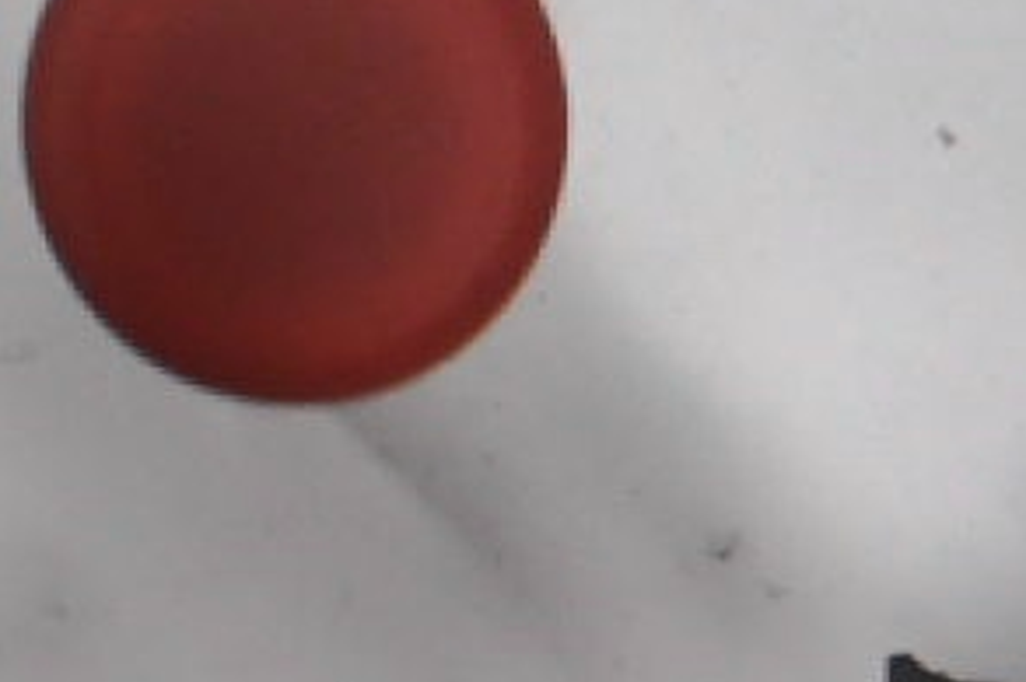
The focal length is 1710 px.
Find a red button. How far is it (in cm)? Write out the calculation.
Pixel: (292, 99)
Opposite edges: (26, 120), (565, 120)
Span in pixels = 565 − 26 = 539 px
True span ≈ 3.8 cm
Distance from the camera = focal length × true span / span in pixels = 1710 × 3.8 / 539 = 12.1 cm
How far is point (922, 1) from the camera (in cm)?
19.7
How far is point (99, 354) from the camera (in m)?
0.20
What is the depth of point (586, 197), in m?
0.20
